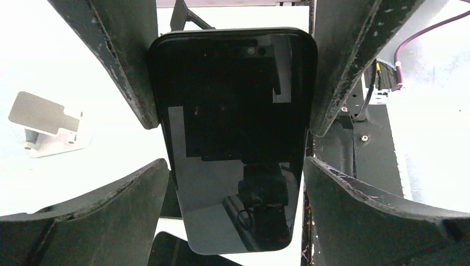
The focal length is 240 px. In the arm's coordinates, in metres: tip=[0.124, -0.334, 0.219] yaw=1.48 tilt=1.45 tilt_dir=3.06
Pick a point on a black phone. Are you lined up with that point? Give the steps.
Black phone: pixel (232, 76)
Going straight down, the gripper lands at: (232, 161)
Gap right in the picture ≈ 0.008 m
Gap up in the picture ≈ 0.010 m
Picture right, in the arm's axes = (cos(yaw), sin(yaw)) = (cos(1.48), sin(1.48)) = (0.091, 0.996)
Picture up, in the arm's axes = (-sin(yaw), cos(yaw)) = (-0.996, 0.091)
Move = gap right × picture right + gap up × picture up = 0.008 × (0.091, 0.996) + 0.010 × (-0.996, 0.091) = (-0.009, 0.009) m
New position = tip + move = (0.124, -0.334) + (-0.009, 0.009) = (0.115, -0.325) m
Length of the move = √((-0.009)² + 0.009²) = 0.013 m
Lined up (within 0.02 m)? 0.013 < 0.02, so yes
